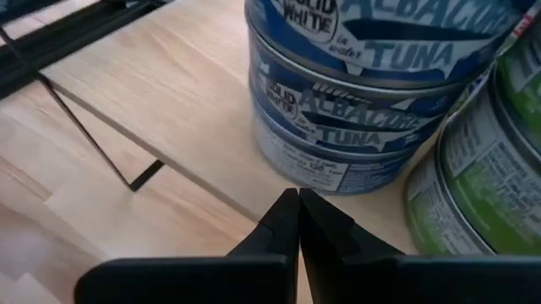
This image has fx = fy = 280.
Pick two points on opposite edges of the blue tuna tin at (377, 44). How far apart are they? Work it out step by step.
Actual size ≈ 6.2 cm
Endpoints: (270, 44), (500, 44)
Size in pixels = 500 − 270 = 230 px
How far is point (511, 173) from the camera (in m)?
0.077
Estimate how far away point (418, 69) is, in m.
0.072
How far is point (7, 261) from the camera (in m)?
0.242
